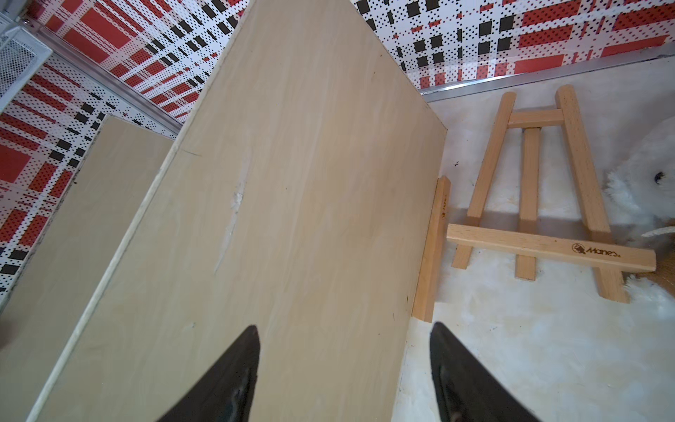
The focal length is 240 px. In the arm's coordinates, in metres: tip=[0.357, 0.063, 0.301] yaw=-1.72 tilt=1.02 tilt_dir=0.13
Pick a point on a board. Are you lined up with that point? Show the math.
Board: pixel (280, 236)
Going straight down, the gripper lands at: (426, 345)
Gap right in the image ≈ -0.079 m
Gap up in the image ≈ 0.073 m
Image right, in the arm's axes = (cos(yaw), sin(yaw)) = (cos(-1.72), sin(-1.72)) = (-0.149, -0.989)
Image up, in the arm's axes = (-sin(yaw), cos(yaw)) = (0.989, -0.149)
Move = gap right × image right + gap up × image up = -0.079 × (-0.149, -0.989) + 0.073 × (0.989, -0.149) = (0.084, 0.067) m
New position = tip + move = (0.357, 0.063) + (0.084, 0.067) = (0.441, 0.130) m
Distance to move = √(0.084² + 0.067²) = 0.107 m
Lined up (within 0.02 m)? 0.107 ≥ 0.02, so no
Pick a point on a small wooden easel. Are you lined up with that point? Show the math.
Small wooden easel: pixel (610, 258)
Going straight down, the gripper lands at: (426, 345)
Gap right in the image ≈ 0.204 m
Gap up in the image ≈ 0.077 m
Image right, in the arm's axes = (cos(yaw), sin(yaw)) = (cos(-1.72), sin(-1.72)) = (-0.149, -0.989)
Image up, in the arm's axes = (-sin(yaw), cos(yaw)) = (0.989, -0.149)
Move = gap right × image right + gap up × image up = 0.204 × (-0.149, -0.989) + 0.077 × (0.989, -0.149) = (0.046, -0.213) m
New position = tip + move = (0.357, 0.063) + (0.046, -0.213) = (0.403, -0.150) m
Distance to move = √(0.046² + (-0.213)²) = 0.218 m
Lined up (within 0.02 m)? 0.218 ≥ 0.02, so no
